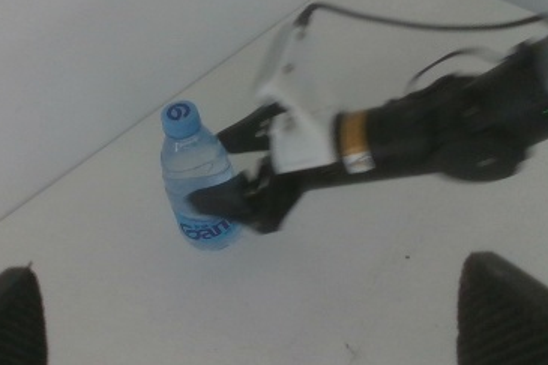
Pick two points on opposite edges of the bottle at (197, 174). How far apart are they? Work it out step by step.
True size ~ 5.8 cm
Opposite edges: (164, 179), (231, 171)
Size in pixels = sqrt((231 - 164)**2 + (179 - 171)**2) = 67 px
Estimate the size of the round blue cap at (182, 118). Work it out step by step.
True size ~ 3.0 cm
Opposite edges: (162, 125), (198, 113)
Size in pixels = sqrt((198 - 162)**2 + (125 - 113)**2) = 38 px
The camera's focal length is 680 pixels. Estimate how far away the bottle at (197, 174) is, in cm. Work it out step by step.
Distance from the camera = focal length * true size / size in pixels = 680 * 5.8 / 67 = 58.9 cm
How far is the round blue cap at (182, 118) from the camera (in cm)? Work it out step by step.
Distance from the camera = focal length * true size / size in pixels = 680 * 3.0 / 38 = 53.7 cm
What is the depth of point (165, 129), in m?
0.55
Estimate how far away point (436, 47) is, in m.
0.80
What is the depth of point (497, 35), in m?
0.79
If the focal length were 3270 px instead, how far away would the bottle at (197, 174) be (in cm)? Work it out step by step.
Distance from the camera = focal length * true size / size in pixels = 3270 * 5.8 / 67 = 283.1 cm
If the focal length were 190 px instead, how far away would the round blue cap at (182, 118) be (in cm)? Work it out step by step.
Distance from the camera = focal length * true size / size in pixels = 190 * 3.0 / 38 = 15.0 cm
